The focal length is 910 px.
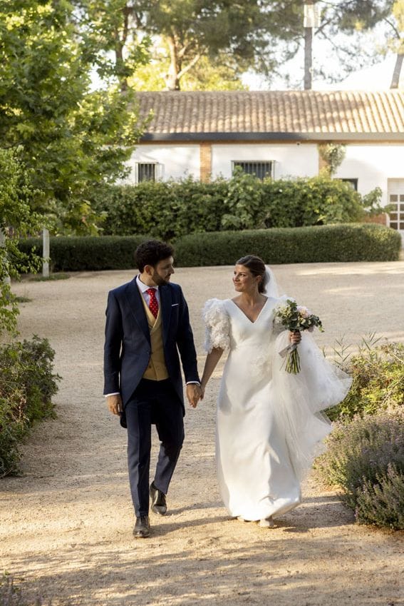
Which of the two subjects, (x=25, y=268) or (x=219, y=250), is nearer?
(x=25, y=268)

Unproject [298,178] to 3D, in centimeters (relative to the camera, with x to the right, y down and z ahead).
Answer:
(298, -381, 2788)

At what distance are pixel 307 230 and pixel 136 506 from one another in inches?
782

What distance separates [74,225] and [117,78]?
9.17 ft

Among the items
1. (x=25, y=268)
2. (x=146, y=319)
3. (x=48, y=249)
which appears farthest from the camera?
(x=48, y=249)

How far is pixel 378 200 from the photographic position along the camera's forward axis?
29578 mm

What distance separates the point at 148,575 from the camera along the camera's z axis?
14.1 ft

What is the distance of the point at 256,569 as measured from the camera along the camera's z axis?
432 centimetres

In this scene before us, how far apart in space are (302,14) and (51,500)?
113 feet

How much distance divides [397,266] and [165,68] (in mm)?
23435

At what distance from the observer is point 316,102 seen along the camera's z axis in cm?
3338

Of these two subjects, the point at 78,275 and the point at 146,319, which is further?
the point at 78,275

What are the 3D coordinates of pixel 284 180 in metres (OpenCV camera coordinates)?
(2.64, -3.92, 29.00)

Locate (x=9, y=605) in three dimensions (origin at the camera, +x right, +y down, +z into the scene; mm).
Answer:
(-722, 1134, 3402)

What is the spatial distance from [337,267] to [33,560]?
18694mm

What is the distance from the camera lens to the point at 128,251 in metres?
24.9

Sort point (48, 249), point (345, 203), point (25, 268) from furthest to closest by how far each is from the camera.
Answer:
point (345, 203), point (48, 249), point (25, 268)

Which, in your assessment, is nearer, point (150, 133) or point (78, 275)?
point (78, 275)

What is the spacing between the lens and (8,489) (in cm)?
596

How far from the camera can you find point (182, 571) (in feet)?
14.2

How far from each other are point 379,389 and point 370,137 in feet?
79.5

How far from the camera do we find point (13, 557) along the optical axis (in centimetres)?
463

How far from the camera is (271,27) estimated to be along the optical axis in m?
36.8
